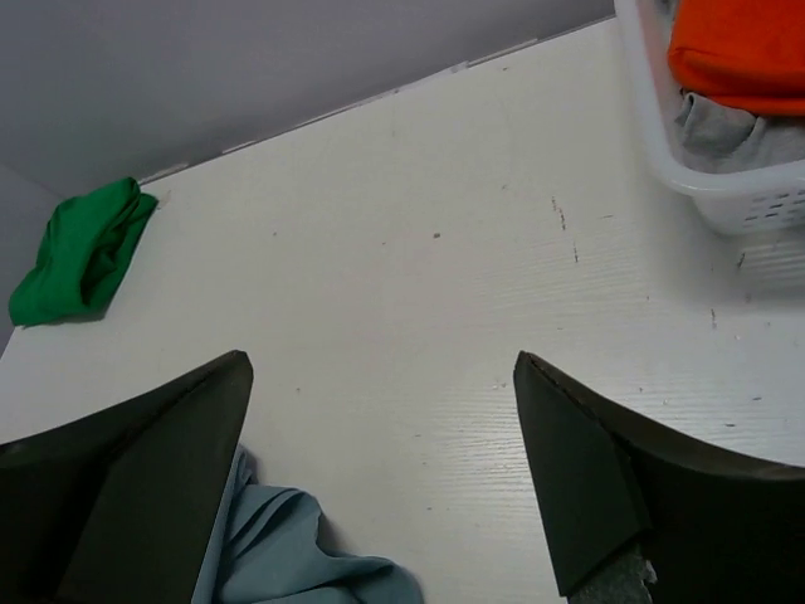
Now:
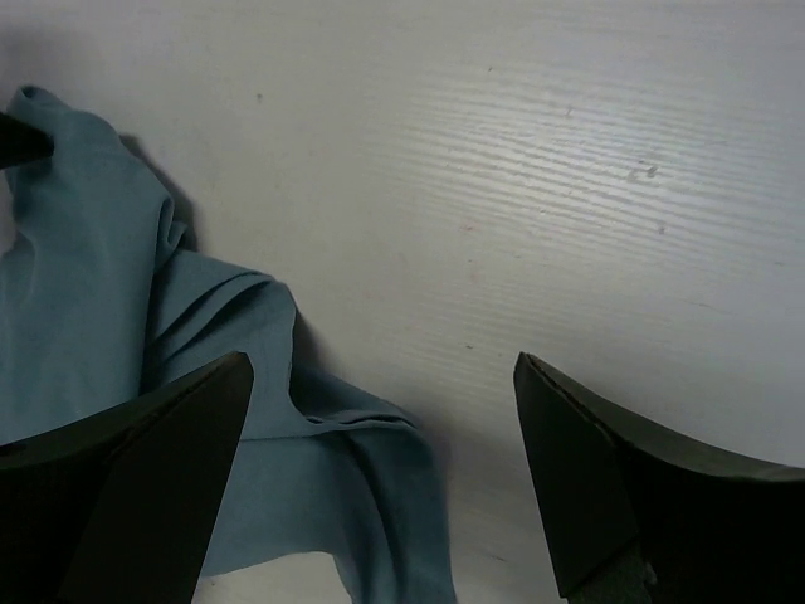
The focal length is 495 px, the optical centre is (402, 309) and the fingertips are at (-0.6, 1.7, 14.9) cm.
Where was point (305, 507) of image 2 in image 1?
out of view
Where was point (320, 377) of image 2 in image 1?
[339, 553]
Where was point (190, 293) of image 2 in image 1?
[252, 508]
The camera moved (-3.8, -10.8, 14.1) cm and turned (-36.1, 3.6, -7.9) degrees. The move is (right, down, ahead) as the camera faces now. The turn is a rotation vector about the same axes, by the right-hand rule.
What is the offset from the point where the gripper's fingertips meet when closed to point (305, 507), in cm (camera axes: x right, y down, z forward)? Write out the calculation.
Match in image 1: out of view, so can't triangulate
Estimated depth ≈ 20.9 cm
Right of the camera = (x - centre x) × depth / focal length = (305 - 402) × 20.9 / 495 = -4.1 cm
Down from the camera = (y - centre y) × depth / focal length = (507 - 309) × 20.9 / 495 = 8.4 cm
Offset = (right, down, depth) - fingertips = (-4.1, 8.4, 20.9) - (-0.6, 1.7, 14.9) = (-3.5, 6.7, 6.0) cm
If I closed now, would that point be between the fingertips? no
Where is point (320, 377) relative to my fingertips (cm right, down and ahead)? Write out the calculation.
Match in image 1: (339, 553)
Lens distortion: small
Corrected for the turn = (339, 553) rotated by (36.1, -3.6, 7.9) degrees = (303, 212)
Shift in y = 212 - 377 = -165 px
Pixels from centre = 212 - 309 = -97 px
Depth = (focal length × move down - pixels from centre × move ahead) / shift = (495 × (-10.8) - (-97) × 14.1) / (-165) = (-5346 - (-1367.7)) / (-165) = -3978.3 / (-165) = 24.1 cm
Right of the camera = (x - centre x) × depth / focal length = (320 - 402) × 24.1 / 495 = -4.0 cm
Down from the camera = (y - centre y) × depth / focal length = (377 - 309) × 24.1 / 495 = 3.3 cm
Offset = (right, down, depth) - fingertips = (-4.0, 3.3, 24.1) - (-0.6, 1.7, 14.9) = (-3.4, 1.6, 9.2) cm
If I closed now, would that point be between the fingertips? no
